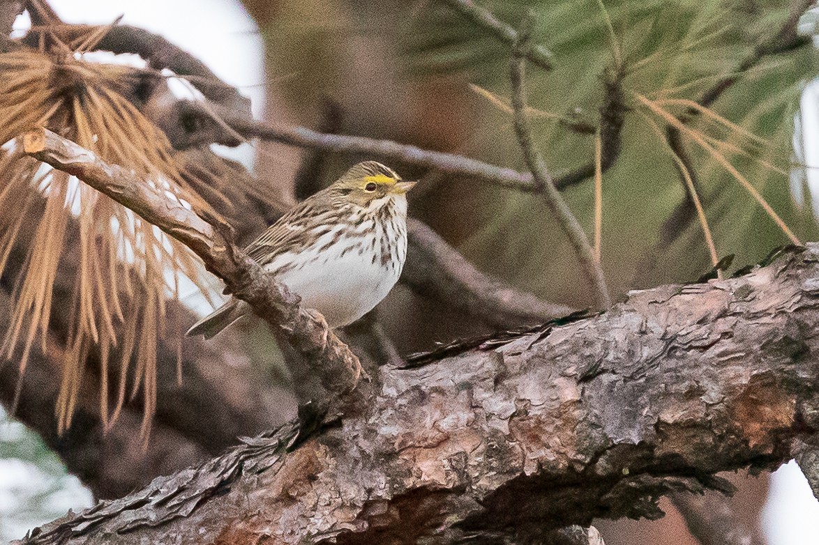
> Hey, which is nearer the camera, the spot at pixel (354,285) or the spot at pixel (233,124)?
The spot at pixel (354,285).
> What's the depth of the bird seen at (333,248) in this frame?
63.4 centimeters.
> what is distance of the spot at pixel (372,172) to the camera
66.7 centimeters.
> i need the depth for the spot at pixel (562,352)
53.1 centimeters.
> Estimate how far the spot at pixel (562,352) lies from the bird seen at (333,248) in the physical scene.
14.9 centimeters.
